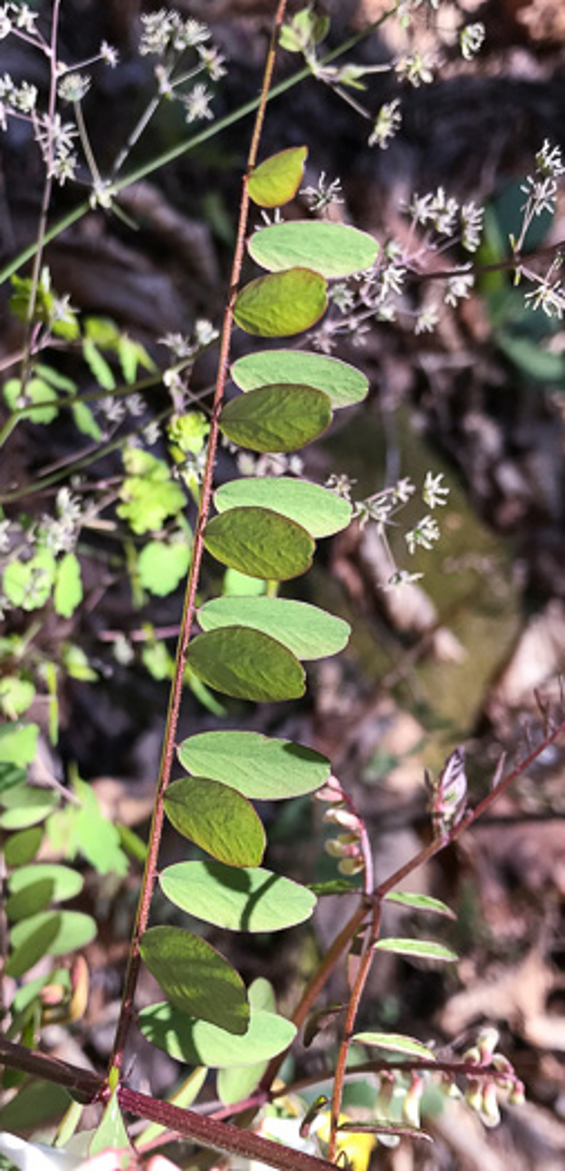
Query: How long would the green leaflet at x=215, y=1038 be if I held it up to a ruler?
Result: End to end, the green leaflet at x=215, y=1038 spans about 2 centimeters.
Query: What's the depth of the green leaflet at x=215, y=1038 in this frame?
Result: The scene depth at the green leaflet at x=215, y=1038 is 22 centimeters.
